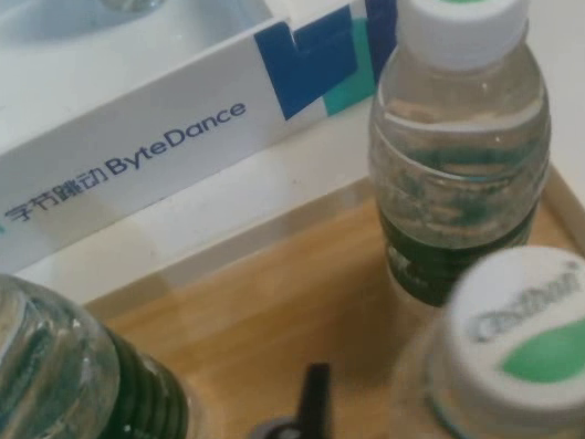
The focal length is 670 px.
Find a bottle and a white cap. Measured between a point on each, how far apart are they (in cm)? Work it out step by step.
Bottle: at (461, 124), depth ≈ 18.5 cm
White cap: at (457, 35), depth ≈ 15.8 cm
Gap in the image plane ≈ 1.6 cm
Depth gap = 18.5 - 15.8 = 2.7 cm
Distance = √(gap in the image plane² + depth gap²) = √(1.6² + 2.7²) = 3.1 cm
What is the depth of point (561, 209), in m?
0.332
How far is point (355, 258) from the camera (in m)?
0.339
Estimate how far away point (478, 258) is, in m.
0.238
